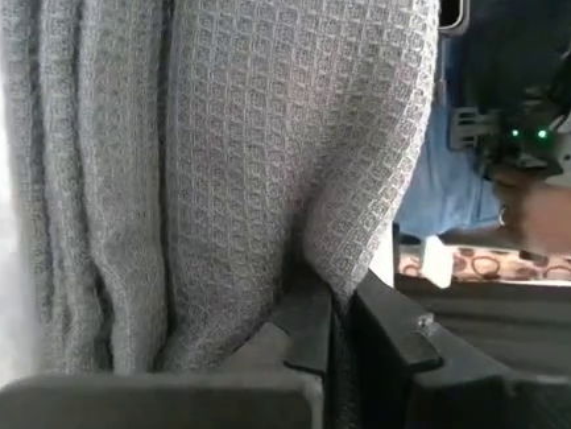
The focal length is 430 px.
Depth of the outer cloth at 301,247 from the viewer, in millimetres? 105 millimetres
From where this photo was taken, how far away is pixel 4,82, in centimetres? 8 centimetres
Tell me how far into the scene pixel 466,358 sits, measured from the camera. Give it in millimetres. 62 millimetres
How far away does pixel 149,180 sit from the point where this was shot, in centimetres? 10 centimetres
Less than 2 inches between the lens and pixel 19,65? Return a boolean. false
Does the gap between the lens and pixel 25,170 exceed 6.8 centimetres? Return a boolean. true
